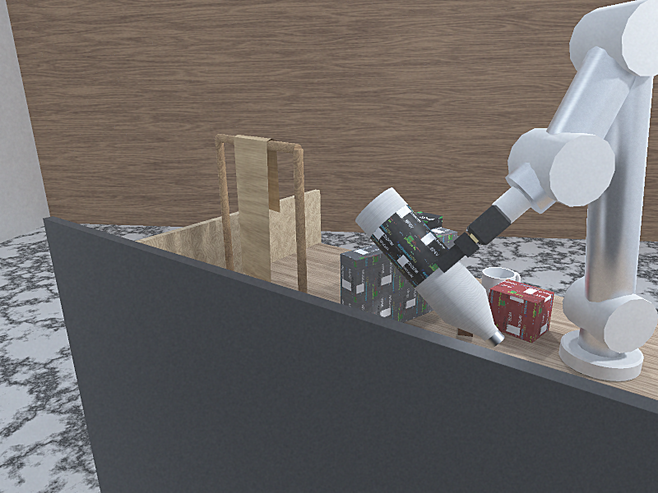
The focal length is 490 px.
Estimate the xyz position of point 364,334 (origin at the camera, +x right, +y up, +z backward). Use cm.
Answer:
(4.0, -9.8, -54.0)

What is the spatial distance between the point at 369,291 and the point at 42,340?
86.80 inches

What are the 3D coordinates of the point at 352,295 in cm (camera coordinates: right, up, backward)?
(4.9, -10.3, -102.4)

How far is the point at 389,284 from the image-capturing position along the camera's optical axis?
3.494 feet

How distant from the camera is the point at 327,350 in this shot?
582mm

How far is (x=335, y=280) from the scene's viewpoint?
137.4cm

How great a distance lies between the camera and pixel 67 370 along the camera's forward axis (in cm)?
225.1

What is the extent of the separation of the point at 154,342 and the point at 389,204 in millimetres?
464

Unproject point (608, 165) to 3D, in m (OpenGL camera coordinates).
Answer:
(0.420, 0.122, -0.730)

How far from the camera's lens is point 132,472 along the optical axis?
104.1cm

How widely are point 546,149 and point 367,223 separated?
29.9cm

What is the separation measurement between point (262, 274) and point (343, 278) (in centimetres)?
22.1

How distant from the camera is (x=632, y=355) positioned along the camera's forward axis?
91.7 cm

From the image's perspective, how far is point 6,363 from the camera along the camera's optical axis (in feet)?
7.61

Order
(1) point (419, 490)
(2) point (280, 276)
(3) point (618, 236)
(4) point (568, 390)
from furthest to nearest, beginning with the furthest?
(2) point (280, 276)
(3) point (618, 236)
(1) point (419, 490)
(4) point (568, 390)

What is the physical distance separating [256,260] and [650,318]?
2.663 feet

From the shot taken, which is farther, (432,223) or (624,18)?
(432,223)

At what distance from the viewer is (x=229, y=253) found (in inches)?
50.74

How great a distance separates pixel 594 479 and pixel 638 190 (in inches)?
22.03

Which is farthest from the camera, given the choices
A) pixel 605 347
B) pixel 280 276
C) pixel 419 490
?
pixel 280 276

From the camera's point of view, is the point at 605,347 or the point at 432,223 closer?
the point at 605,347

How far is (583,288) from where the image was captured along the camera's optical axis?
934mm

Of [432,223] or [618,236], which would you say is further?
[432,223]
